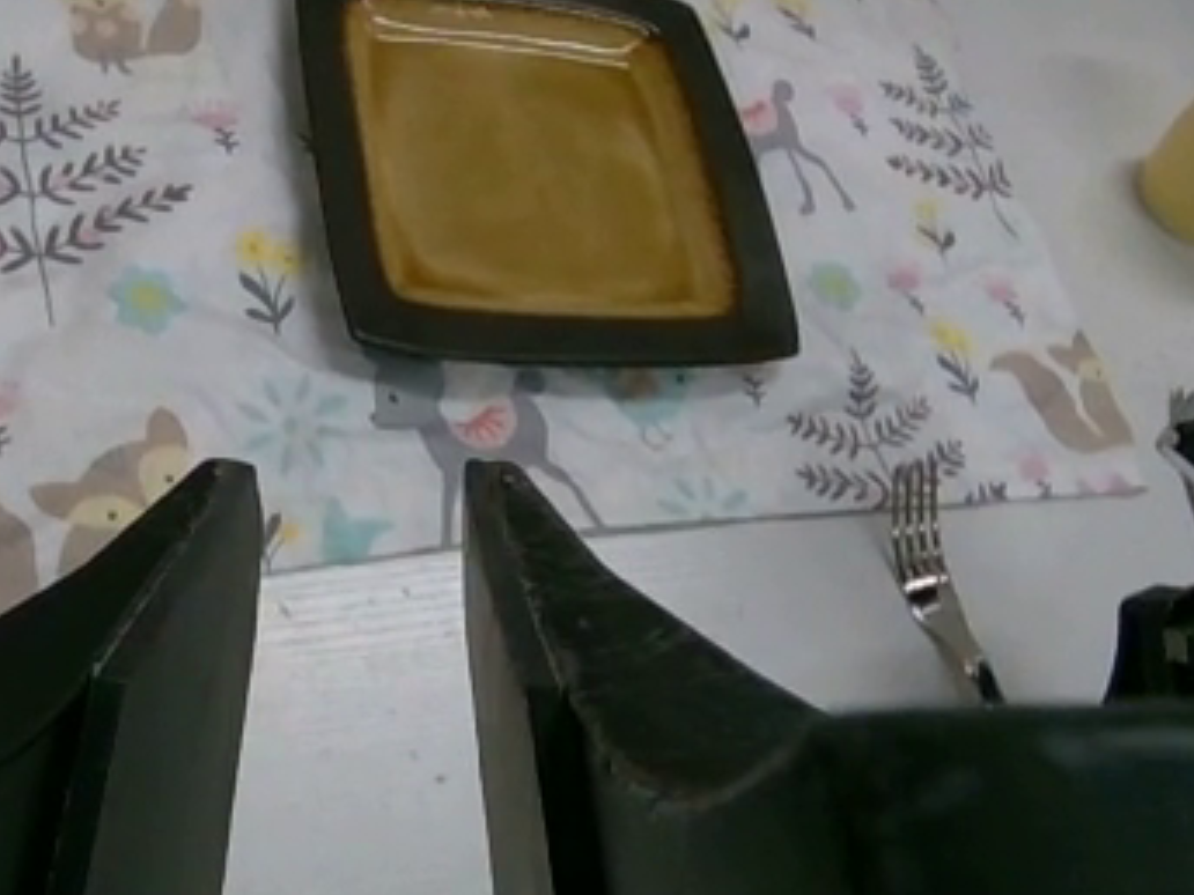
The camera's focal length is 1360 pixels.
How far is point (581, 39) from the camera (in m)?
0.61
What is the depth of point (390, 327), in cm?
49.4
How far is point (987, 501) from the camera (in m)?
0.57
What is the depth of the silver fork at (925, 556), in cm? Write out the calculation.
Real size ≈ 8.9 cm
Edges: (900, 467), (963, 684)
Size in pixels = √((963 - 900)² + (684 - 467)²) = 226 px
Distance = focal length · real size / size in pixels = 1360 · 8.9 / 226 = 53.6 cm
